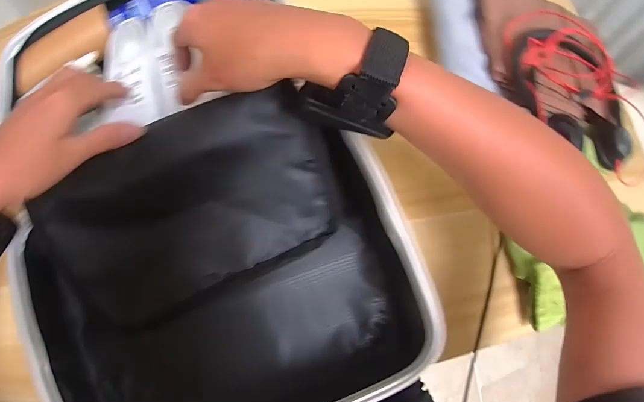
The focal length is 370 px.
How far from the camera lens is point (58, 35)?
312 millimetres

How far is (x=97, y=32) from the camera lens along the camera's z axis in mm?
323

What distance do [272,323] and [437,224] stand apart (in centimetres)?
18.7

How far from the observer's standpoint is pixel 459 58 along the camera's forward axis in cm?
39.5

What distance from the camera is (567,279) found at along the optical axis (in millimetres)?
223

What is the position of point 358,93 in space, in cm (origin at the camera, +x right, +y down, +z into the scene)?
(2.1, -6.1, 20.5)

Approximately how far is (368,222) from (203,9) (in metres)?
0.23

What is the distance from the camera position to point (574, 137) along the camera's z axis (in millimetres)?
314

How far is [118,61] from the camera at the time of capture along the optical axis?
0.33 meters

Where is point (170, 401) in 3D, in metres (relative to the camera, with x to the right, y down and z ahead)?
(-0.141, 0.192, 0.295)

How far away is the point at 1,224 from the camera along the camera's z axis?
0.676 feet

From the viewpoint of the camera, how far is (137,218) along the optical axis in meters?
0.29

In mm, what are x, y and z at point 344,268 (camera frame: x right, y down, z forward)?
(21, 60, 332)

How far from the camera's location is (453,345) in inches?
13.03
